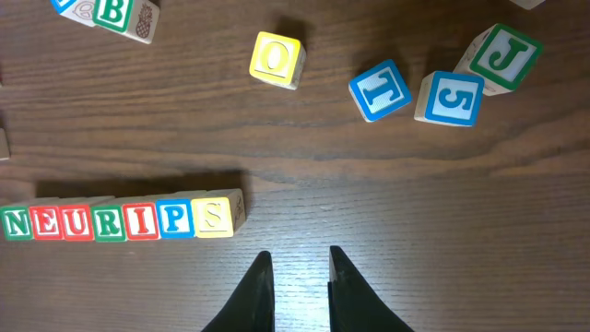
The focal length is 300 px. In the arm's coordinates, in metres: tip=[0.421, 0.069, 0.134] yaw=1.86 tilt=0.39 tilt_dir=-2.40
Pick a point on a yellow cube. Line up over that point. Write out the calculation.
Yellow cube: at (277, 61)
Going straight down, the gripper lands at: (325, 195)
Error right in the picture ≈ -0.030 m
Error up in the picture ≈ 0.095 m
Picture right, in the arm's axes = (cos(yaw), sin(yaw)) = (cos(1.86), sin(1.86)) = (-0.285, 0.958)
Picture up, in the arm's axes = (-sin(yaw), cos(yaw)) = (-0.958, -0.285)
Move = error right · picture right + error up · picture up = -0.030 · (-0.285, 0.958) + 0.095 · (-0.958, -0.285) = (-0.082, -0.056) m
Goal = tip + move = (0.421, 0.069) + (-0.082, -0.056) = (0.339, 0.013) m
Distance to move = √((-0.082)² + (-0.056)²) = 0.099 m
Already lined up (within 0.02 m)? 0.099 ≥ 0.02, so no
